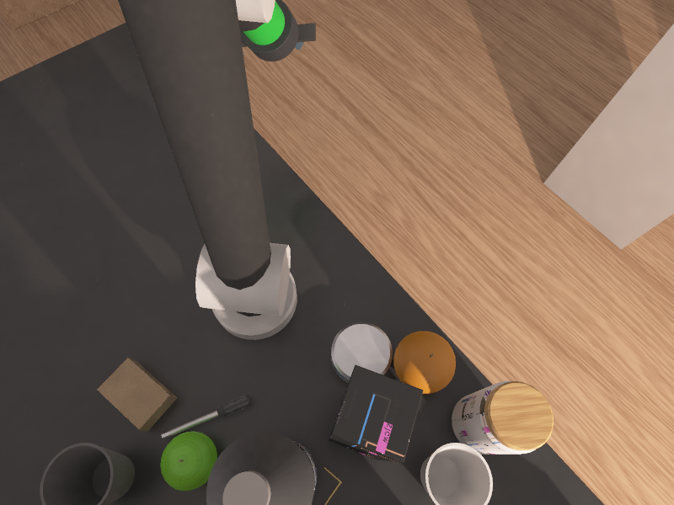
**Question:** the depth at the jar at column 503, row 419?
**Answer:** 479mm

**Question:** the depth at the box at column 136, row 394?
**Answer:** 585mm

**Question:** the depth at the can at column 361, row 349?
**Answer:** 616mm

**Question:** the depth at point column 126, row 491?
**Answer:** 562mm

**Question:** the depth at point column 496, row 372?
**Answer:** 1244mm

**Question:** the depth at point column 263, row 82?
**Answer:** 1657mm

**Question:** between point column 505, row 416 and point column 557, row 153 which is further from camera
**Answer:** Point column 557, row 153

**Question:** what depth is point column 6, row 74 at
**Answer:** 1635mm

